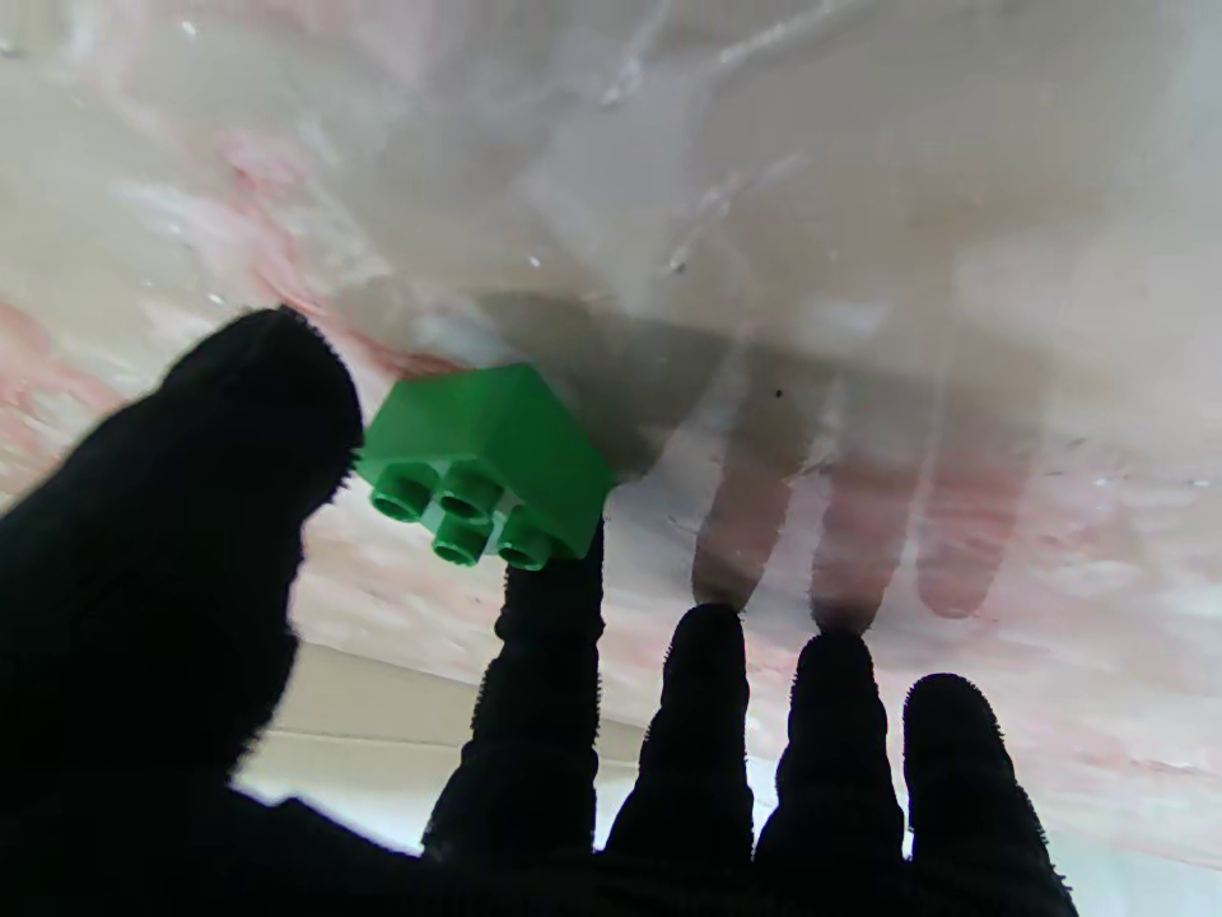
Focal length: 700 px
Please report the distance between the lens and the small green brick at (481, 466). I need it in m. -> About 0.112 m
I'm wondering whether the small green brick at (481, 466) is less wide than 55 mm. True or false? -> True
